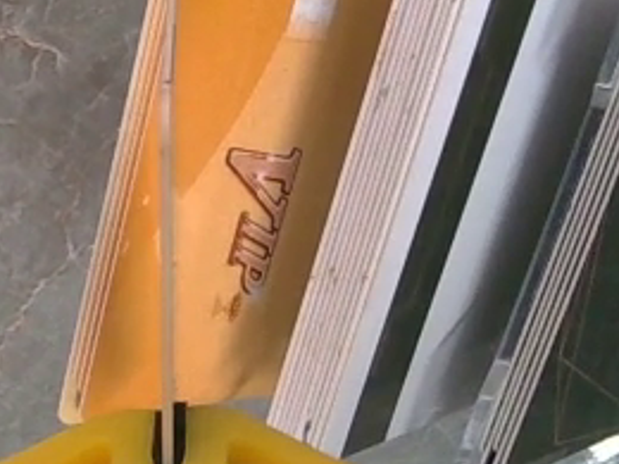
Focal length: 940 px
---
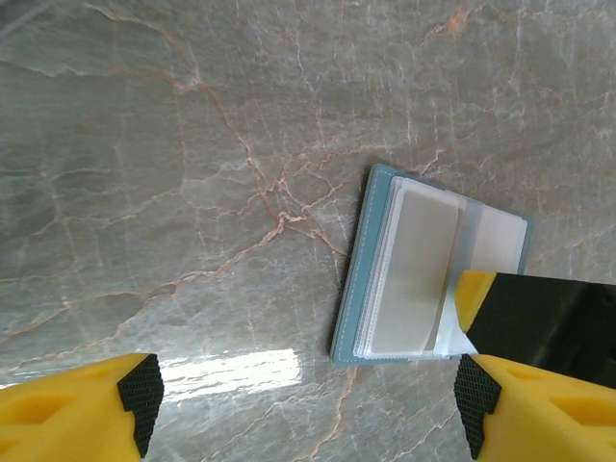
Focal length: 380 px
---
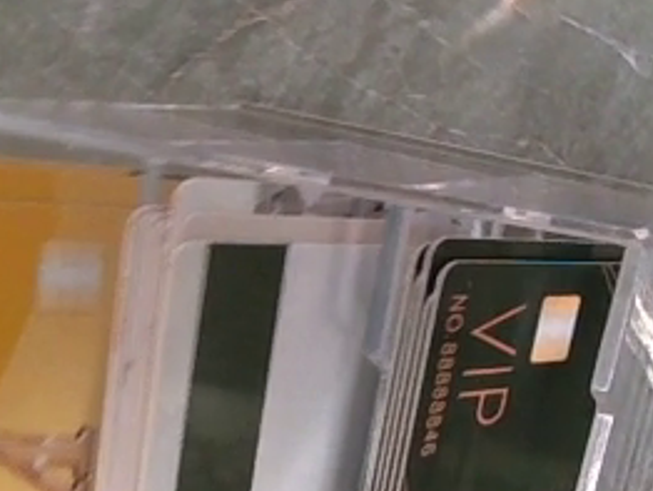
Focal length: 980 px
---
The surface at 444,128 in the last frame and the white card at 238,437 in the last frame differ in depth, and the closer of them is the white card at 238,437 in the last frame.
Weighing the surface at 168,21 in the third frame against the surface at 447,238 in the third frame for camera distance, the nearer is the surface at 447,238 in the third frame.
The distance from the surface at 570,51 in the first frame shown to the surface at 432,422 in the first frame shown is 7.3 cm.
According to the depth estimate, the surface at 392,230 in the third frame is 13.6 cm from the camera.
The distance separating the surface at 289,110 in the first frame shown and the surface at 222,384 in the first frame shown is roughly 5.3 cm.
